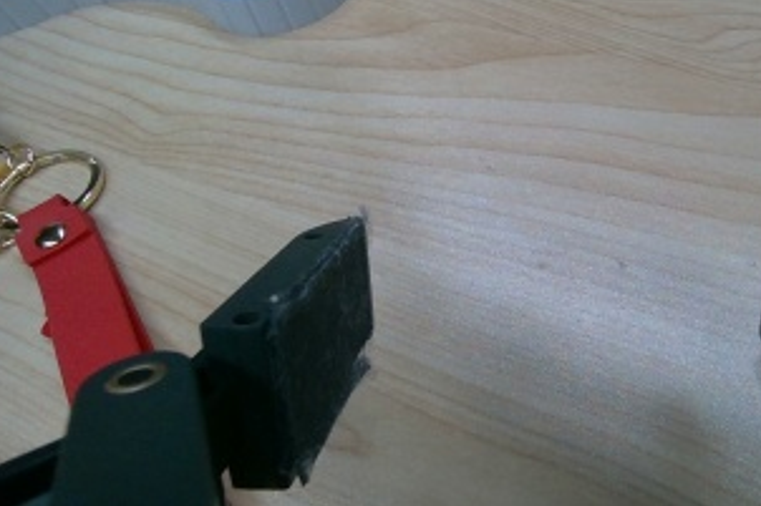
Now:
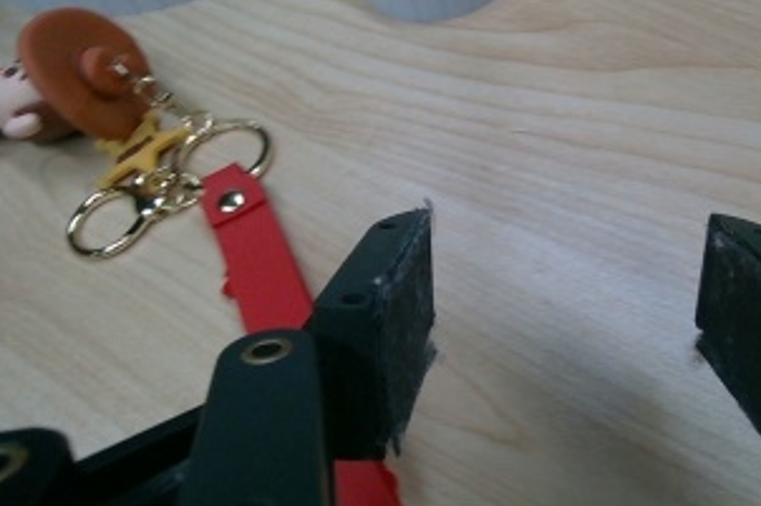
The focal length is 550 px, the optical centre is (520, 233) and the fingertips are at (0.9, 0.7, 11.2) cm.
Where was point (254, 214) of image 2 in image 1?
[78, 246]
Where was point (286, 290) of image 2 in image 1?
[114, 322]
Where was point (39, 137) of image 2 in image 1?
out of view
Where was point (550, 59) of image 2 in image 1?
[394, 61]
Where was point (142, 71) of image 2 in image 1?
out of view
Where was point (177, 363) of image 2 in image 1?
out of view
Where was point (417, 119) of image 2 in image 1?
[258, 133]
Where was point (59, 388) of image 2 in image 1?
out of view
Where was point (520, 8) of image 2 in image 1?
[364, 14]
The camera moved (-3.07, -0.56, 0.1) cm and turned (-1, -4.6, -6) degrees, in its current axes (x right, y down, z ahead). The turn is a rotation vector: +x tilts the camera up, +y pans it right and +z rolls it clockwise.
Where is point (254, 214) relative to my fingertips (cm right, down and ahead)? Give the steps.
Same point in image 1: (78, 246)
Lens distortion: small
Corrected for the turn = (78, 246) rotated by (1, 4.6, 6) degrees = (148, 195)
Parallax in x = 148 − 254 = -106 px
Pixels from centre = 148 − 520 = -372 px
Depth = (focal length × move right − pixels from centre × move ahead) / parallax = (550 × (-3.07) − (-372) × 0.1) / (-106) = (-1688.5 − (-37.2)) / (-106) = -1651.3 / (-106) = 15.6 cm
Right of the camera = (x − centre x) × depth / focal length = (254 − 520) × 15.6 / 550 = -7.5 cm
Down from the camera = (y − centre y) × depth / focal length = (214 − 233) × 15.6 / 550 = -0.5 cm
Offset = (right, down, depth) − fingertips = (-7.5, -0.5, 15.6) − (0.9, 0.7, 11.2) = (-8.4, -1.2, 4.4) cm
Between the fingers? no
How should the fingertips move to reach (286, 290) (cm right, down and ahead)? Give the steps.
Same point in image 1: (114, 322)
Lens distortion: small
Corrected for the turn = (114, 322) rotated by (1, 4.6, 6) degrees = (173, 269)
Parallax in x = 173 − 286 = -113 px
Pixels from centre = 173 − 520 = -347 px
Depth = (focal length × move right − pixels from centre × move ahead) / parallax = (550 × (-3.07) − (-347) × 0.1) / (-113) = (-1688.5 − (-34.7)) / (-113) = -1653.8 / (-113) = 14.6 cm
Right of the camera = (x − centre x) × depth / focal length = (286 − 520) × 14.6 / 550 = -6.2 cm
Down from the camera = (y − centre y) × depth / focal length = (290 − 233) × 14.6 / 550 = 1.5 cm
Offset = (right, down, depth) − fingertips = (-6.2, 1.5, 14.6) − (0.9, 0.7, 11.2) = (-7.1, 0.8, 3.4) cm
Between the fingers? no
